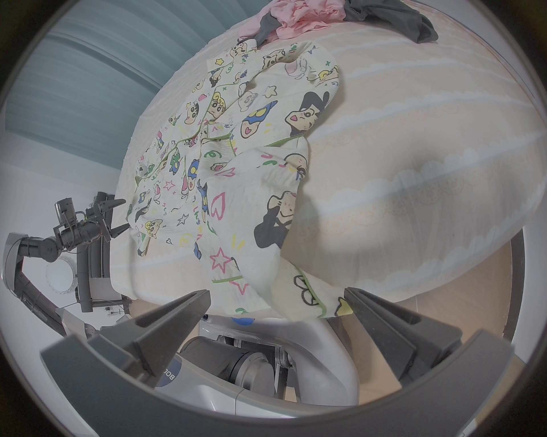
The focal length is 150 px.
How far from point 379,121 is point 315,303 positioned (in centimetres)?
17.2

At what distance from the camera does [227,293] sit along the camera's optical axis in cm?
14.3

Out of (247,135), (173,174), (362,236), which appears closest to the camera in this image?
(362,236)

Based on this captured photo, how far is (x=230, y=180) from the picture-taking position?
0.12 meters

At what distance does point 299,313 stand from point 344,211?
8.6cm

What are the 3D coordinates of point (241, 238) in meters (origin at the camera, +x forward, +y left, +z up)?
(0.095, 0.021, -0.013)

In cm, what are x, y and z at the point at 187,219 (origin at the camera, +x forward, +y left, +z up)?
(20.1, 12.7, -0.1)

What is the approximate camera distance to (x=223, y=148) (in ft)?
0.62

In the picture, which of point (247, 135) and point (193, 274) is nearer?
point (247, 135)

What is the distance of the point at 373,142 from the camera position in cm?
11.1

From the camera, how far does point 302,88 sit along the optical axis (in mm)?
153

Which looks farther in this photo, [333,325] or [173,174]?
[333,325]

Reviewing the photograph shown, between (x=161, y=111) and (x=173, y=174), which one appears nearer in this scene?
(x=173, y=174)

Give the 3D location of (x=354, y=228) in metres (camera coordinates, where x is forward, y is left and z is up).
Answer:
(0.111, -0.067, -0.007)

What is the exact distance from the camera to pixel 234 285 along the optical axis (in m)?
0.14

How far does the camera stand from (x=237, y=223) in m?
0.10

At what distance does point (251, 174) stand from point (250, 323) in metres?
0.39

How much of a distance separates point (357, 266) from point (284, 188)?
87 millimetres

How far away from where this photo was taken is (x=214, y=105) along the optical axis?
0.704ft

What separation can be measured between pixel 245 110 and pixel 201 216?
6.71 inches

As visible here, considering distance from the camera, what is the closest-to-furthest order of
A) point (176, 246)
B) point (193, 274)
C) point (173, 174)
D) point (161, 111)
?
point (193, 274) → point (176, 246) → point (173, 174) → point (161, 111)

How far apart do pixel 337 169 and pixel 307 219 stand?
0.05 m

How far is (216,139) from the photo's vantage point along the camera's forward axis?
0.654ft
